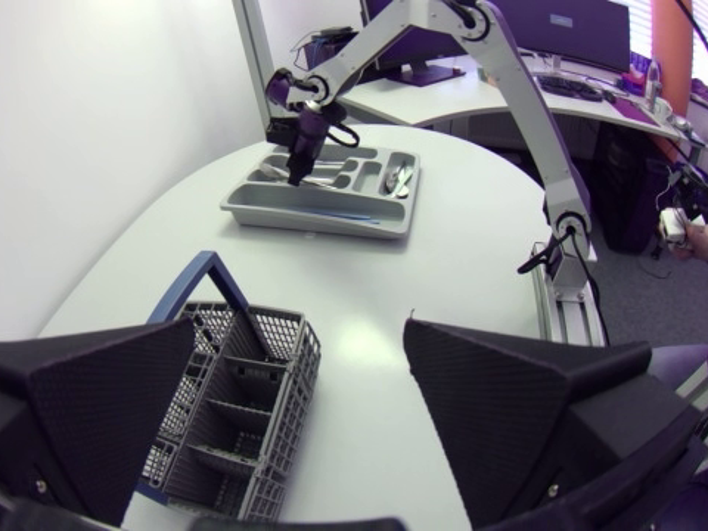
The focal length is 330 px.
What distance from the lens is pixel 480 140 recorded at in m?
2.110

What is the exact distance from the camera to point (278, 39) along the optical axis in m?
1.316

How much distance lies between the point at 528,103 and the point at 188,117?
3.095 feet

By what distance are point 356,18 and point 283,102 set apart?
1.792 meters

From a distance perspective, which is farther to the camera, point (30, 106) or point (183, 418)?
point (30, 106)

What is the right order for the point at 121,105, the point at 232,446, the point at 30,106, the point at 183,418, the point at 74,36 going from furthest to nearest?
the point at 121,105
the point at 74,36
the point at 30,106
the point at 232,446
the point at 183,418

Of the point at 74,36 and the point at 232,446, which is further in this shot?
the point at 74,36

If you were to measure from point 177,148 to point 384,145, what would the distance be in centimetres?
60.5

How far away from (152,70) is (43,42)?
1.181ft

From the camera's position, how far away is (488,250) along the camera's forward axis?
21.24 inches

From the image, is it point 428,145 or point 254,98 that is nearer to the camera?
point 428,145

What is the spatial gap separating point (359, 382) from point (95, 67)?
2.818 feet

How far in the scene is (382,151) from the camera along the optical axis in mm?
728

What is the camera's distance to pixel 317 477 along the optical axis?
31.5cm

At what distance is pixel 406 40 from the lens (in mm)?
1089

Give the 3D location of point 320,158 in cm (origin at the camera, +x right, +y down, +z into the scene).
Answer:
(-7.7, -26.1, 78.6)

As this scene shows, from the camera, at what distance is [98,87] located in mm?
529

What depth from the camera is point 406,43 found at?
1.098 m

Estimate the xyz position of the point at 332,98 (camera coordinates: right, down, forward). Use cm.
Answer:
(-2.5, -24.9, 45.4)

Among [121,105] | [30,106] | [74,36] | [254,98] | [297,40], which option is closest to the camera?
[30,106]

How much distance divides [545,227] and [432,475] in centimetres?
47.6

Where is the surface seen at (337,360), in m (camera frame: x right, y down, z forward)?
(-0.019, 0.124, 0.423)

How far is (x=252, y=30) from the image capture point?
2.405 feet
